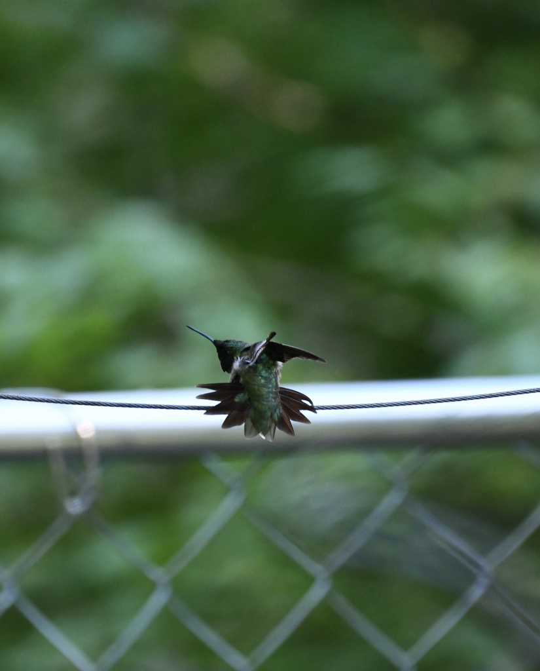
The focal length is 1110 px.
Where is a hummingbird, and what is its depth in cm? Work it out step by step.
Location: (257, 386)
Endpoints: (192, 326), (290, 435)
Size in pixels = √((290 − 192)² + (435 − 326)²) = 147 px
Physical size ≈ 7.2 cm
Depth = focal length × physical size ÷ size in pixels = 1110 × 7.2 ÷ 147 = 54.4 cm
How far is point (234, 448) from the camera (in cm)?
61.2
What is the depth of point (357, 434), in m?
0.612
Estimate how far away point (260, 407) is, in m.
0.533
